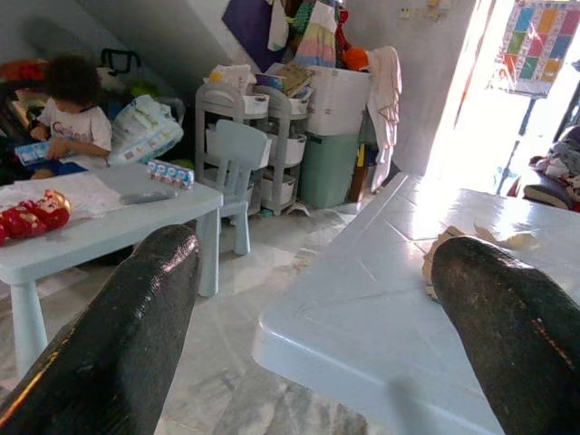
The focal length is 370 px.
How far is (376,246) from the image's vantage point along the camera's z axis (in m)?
0.491

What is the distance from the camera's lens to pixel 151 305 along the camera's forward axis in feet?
0.222

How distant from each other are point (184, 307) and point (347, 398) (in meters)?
0.248

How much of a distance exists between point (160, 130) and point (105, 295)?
5.641ft

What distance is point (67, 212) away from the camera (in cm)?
95.4

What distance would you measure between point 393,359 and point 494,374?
239mm

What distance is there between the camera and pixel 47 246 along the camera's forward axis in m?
0.881

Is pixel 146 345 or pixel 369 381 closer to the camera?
pixel 146 345

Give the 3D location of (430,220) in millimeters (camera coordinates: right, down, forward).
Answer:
(237, 7, 626)

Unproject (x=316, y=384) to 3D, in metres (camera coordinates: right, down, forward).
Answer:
(0.021, 0.140, 0.304)

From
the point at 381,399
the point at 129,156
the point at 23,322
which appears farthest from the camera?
the point at 129,156

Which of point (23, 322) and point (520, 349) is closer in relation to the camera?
point (520, 349)

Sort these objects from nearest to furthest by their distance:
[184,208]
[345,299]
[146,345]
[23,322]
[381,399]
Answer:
1. [146,345]
2. [381,399]
3. [345,299]
4. [23,322]
5. [184,208]

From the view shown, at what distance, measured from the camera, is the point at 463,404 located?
0.264 metres

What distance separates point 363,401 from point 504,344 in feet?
0.799

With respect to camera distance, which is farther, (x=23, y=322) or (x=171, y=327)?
(x=23, y=322)

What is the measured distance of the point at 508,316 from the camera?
0.072 metres

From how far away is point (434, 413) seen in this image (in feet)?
0.851

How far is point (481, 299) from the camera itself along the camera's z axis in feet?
0.266

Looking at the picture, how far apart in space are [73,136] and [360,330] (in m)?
1.520

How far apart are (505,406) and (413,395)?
218 millimetres

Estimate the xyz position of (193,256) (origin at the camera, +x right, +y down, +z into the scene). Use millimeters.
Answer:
(-25, 10, 94)

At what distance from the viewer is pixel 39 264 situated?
2.723ft
